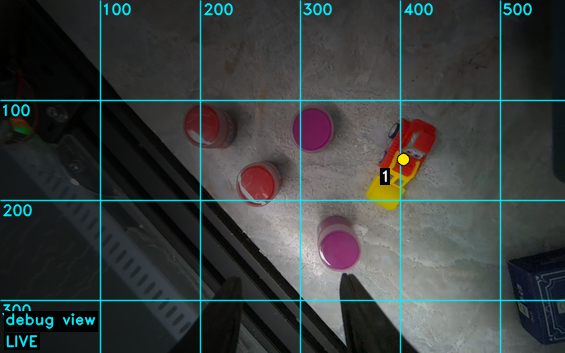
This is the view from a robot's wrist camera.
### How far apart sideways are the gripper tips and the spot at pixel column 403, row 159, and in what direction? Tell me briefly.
Estimate: 9.1 cm to the right.

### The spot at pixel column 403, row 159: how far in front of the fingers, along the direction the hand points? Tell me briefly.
The spot at pixel column 403, row 159: 8.2 cm.

